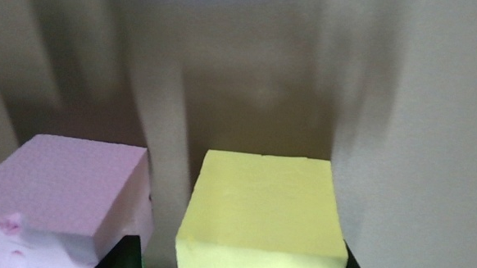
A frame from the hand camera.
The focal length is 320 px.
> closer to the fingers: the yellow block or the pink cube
the yellow block
